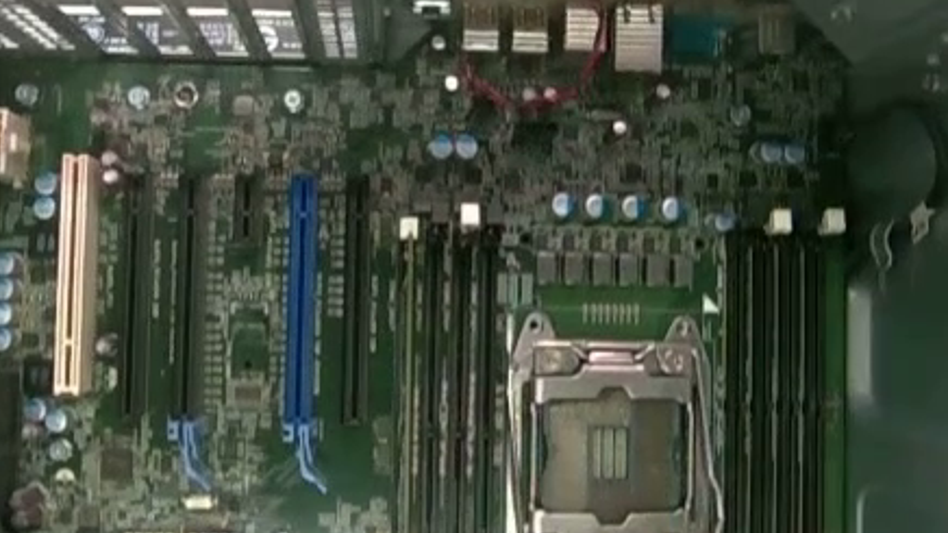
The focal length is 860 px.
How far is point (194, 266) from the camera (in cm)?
31.2
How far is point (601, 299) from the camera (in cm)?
32.2
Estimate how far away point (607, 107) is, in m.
0.326
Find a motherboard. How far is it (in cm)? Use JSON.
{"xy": [333, 323], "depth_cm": 31.9}
